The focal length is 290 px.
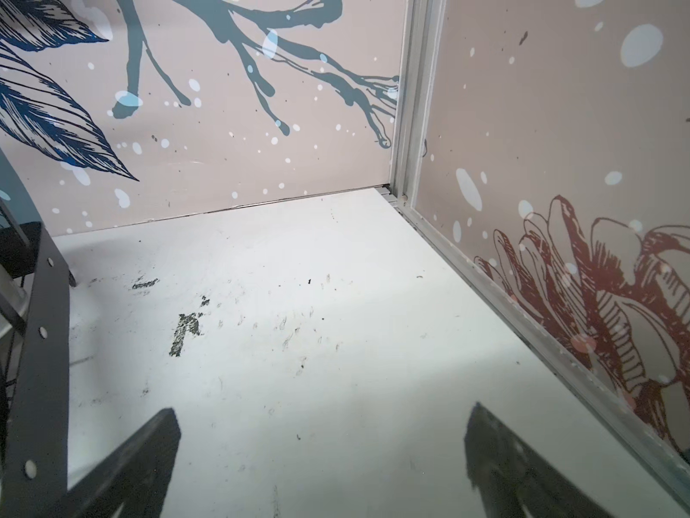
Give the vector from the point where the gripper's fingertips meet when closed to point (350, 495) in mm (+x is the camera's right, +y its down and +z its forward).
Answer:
(11, 80, 78)

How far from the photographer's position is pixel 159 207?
1.432ft

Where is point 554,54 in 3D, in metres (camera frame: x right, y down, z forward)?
(0.181, -0.167, 0.267)

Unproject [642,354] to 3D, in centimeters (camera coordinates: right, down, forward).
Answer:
(23.5, 7.0, 25.3)

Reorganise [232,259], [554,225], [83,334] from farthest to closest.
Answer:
[232,259] → [554,225] → [83,334]

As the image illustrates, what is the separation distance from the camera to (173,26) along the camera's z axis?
1.119 feet

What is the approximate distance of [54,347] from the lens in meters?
0.198

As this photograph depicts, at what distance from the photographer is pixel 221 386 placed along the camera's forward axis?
21.9 cm

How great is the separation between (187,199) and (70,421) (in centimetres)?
32.6

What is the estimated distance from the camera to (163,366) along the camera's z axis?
0.229 meters

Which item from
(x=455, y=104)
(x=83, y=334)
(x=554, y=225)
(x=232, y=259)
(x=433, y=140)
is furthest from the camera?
(x=433, y=140)

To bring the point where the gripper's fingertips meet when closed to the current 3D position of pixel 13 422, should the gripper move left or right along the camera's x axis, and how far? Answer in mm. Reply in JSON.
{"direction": "left", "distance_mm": 152}

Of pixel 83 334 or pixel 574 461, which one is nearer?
pixel 574 461

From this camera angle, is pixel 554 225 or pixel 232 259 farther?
pixel 232 259

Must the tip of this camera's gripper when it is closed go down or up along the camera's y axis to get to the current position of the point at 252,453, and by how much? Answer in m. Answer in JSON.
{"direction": "down", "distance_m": 0.069}

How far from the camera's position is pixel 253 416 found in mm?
203

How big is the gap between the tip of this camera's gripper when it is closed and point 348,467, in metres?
0.115

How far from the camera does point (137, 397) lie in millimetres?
208

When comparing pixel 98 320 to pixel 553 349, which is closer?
pixel 98 320

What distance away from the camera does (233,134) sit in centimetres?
42.5

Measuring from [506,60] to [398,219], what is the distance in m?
0.197

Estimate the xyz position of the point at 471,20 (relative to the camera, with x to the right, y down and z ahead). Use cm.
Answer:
(14.4, -25.7, 34.5)

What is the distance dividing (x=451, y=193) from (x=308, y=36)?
0.285m

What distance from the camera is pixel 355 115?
1.526 ft

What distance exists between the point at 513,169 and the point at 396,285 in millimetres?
174

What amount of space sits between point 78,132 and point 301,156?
1.010 feet

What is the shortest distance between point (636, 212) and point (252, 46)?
1.437ft
